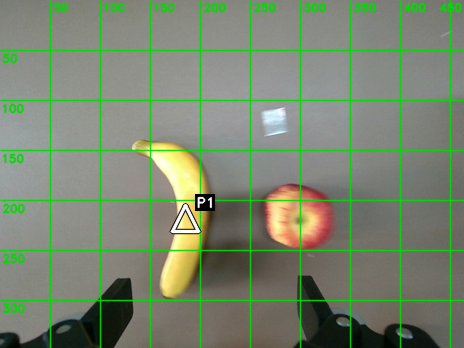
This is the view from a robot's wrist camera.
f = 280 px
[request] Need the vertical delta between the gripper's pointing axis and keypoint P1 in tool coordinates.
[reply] 3 mm up
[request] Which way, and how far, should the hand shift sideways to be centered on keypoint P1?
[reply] 44 mm to the left
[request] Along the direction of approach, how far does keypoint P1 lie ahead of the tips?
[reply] 148 mm
